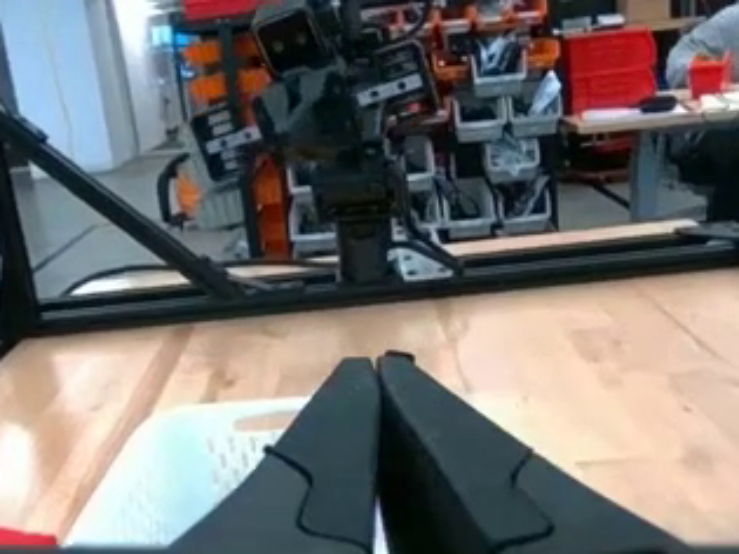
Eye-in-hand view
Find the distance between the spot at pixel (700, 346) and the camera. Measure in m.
0.60 m

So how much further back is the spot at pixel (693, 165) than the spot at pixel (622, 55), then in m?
0.50 m

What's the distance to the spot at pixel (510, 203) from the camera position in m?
2.36 m

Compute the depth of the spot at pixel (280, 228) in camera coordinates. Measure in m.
2.67 m

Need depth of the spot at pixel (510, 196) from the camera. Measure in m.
2.35 m

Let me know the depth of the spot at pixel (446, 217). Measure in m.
2.35 m

